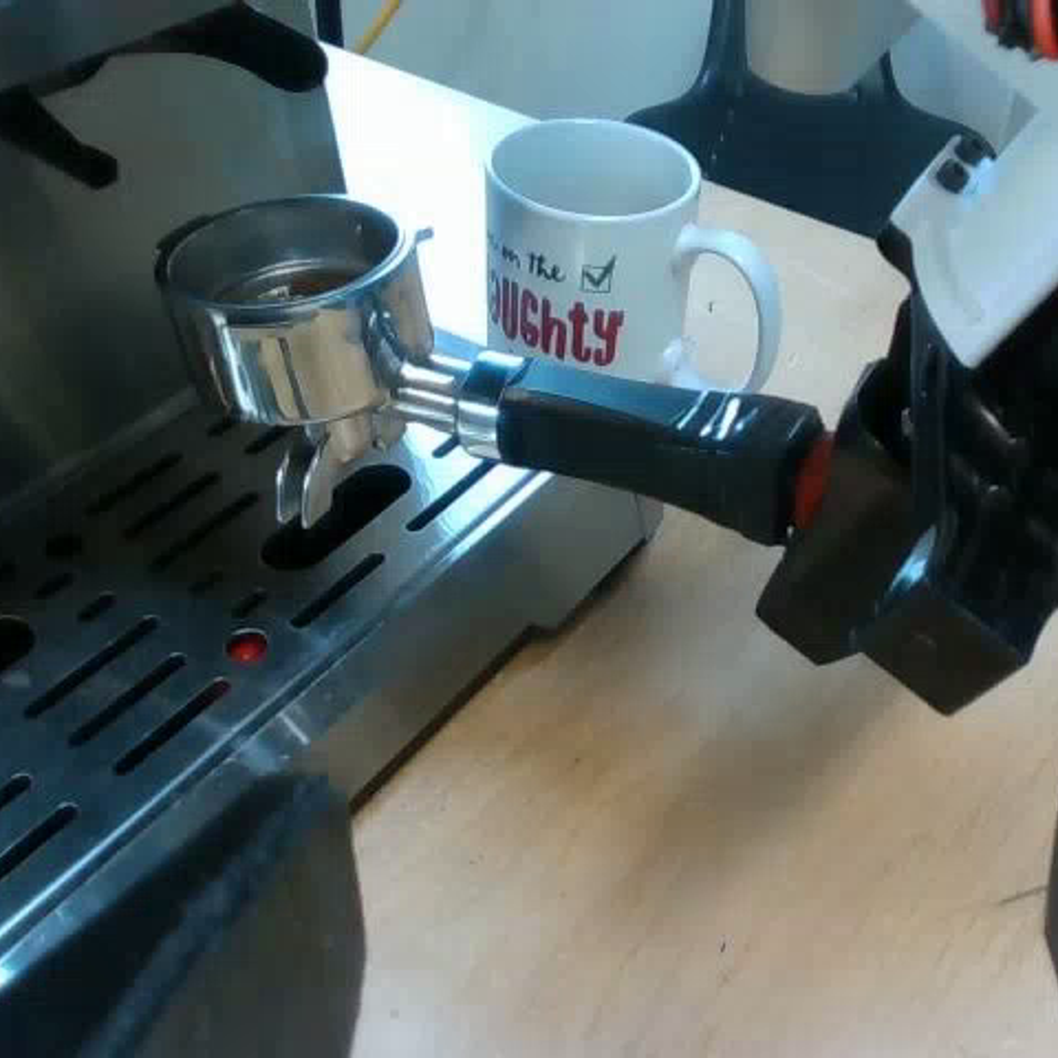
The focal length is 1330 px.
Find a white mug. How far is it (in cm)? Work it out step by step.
Position in the image: (598, 241)
Endpoints: (488, 254), (761, 254)
Size in pixels = 761 - 488 = 273 px
Real size: about 10.2 cm
Depth = focal length * real size / size in pixels = 1330 * 10.2 / 273 = 49.7 cm
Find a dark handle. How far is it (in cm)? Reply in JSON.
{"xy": [713, 452], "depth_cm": 27.9}
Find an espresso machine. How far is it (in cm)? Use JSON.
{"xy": [157, 649], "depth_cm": 35.4}
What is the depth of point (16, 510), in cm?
38.6
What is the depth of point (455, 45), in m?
1.749
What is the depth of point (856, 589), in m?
0.263
